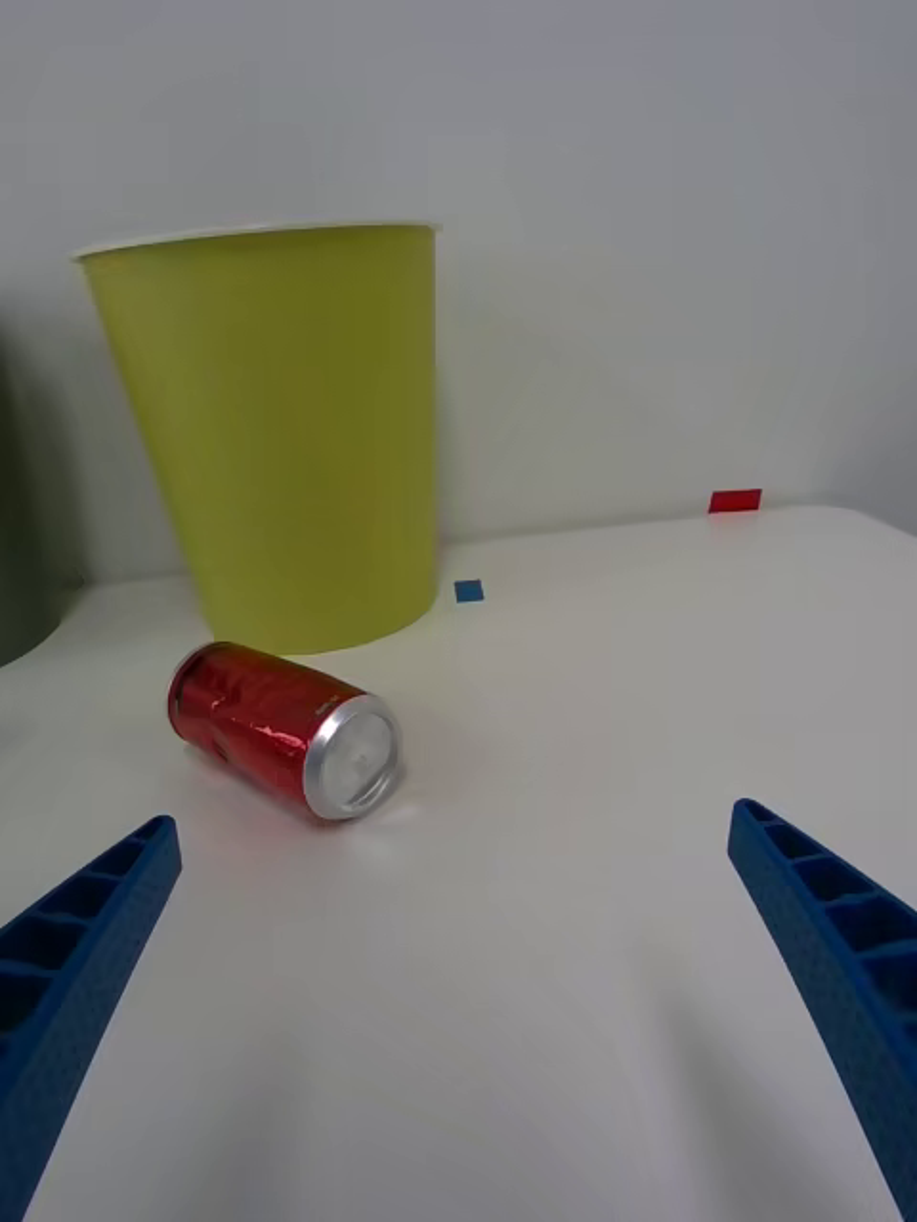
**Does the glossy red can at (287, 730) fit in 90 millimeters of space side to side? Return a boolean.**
True

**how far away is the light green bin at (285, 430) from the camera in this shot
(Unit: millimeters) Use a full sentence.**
Along the camera's viewing axis, the light green bin at (285, 430) is 389 millimeters out.

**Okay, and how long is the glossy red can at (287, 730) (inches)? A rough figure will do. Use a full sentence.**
End to end, the glossy red can at (287, 730) spans about 4 inches.

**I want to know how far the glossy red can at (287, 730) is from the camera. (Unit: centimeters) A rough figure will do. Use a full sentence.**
The glossy red can at (287, 730) has a depth from the camera of 29 centimeters.

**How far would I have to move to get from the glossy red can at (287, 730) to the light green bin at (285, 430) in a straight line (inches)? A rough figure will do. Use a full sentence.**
The glossy red can at (287, 730) and the light green bin at (285, 430) sit about 7 inches from each other.

